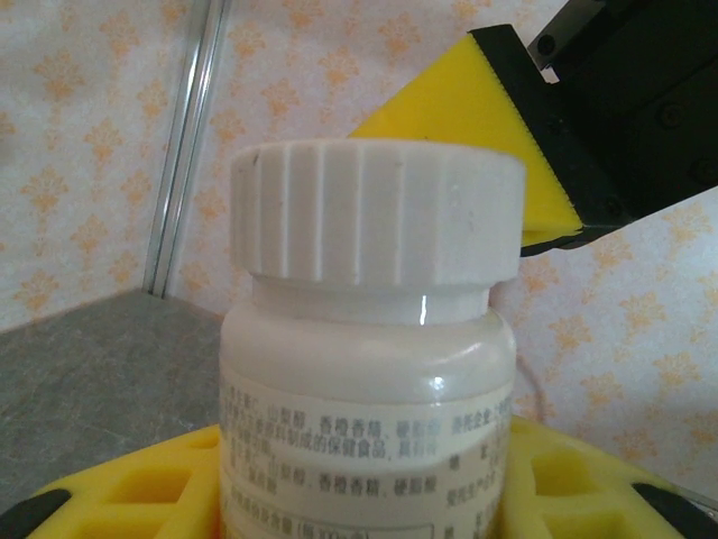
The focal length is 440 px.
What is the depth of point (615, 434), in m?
0.621
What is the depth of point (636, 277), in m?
0.576
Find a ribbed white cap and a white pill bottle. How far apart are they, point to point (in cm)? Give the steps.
Ribbed white cap: pixel (376, 208), depth ≈ 5.5 cm
White pill bottle: pixel (365, 393), depth ≈ 5.6 cm
Gap in the image plane ≈ 2.3 cm
Depth gap = 5.6 - 5.5 = 0.1 cm
Total distance = sqrt(gap in the image plane^2 + depth gap^2) = sqrt(2.3^2 + 0.1^2) = 2.3 cm
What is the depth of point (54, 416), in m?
0.400
